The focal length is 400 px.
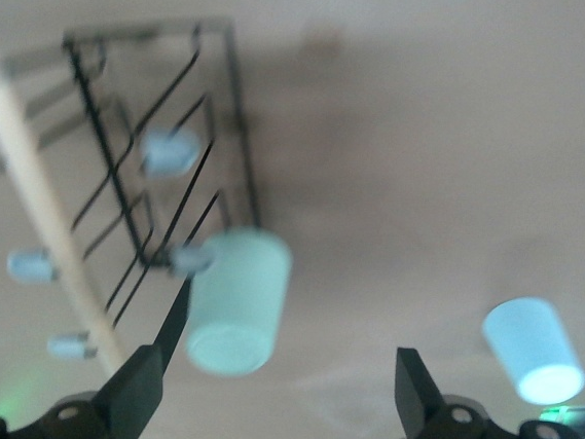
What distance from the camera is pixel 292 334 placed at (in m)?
0.470

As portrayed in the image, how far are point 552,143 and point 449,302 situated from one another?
0.191 meters

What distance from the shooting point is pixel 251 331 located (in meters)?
0.259

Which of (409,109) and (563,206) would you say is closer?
(409,109)

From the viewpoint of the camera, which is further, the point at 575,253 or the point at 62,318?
the point at 62,318

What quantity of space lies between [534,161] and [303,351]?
0.323 meters

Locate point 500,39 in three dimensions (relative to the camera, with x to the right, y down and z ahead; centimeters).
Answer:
(15.7, -13.6, 28.9)

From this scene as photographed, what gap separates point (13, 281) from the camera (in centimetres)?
46.2

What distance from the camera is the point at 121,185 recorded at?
382 mm

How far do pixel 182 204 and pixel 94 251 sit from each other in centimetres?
12.5

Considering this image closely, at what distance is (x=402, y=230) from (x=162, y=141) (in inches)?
10.17

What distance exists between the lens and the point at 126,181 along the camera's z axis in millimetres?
380

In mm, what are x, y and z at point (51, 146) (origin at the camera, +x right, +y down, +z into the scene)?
(-219, -67, 369)

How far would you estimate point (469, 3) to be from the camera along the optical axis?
0.916ft

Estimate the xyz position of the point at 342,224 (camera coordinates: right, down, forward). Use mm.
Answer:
(49, 5, 386)

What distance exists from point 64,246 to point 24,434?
111 millimetres

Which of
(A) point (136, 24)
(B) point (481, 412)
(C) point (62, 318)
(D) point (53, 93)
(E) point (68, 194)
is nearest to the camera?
(B) point (481, 412)

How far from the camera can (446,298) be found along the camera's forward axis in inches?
16.68

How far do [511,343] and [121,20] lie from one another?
0.458m

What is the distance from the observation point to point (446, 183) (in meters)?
0.354

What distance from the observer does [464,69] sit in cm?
30.3

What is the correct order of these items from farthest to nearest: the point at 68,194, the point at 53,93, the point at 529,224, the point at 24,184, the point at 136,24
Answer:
the point at 68,194
the point at 529,224
the point at 53,93
the point at 136,24
the point at 24,184

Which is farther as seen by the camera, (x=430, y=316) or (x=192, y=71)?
(x=430, y=316)
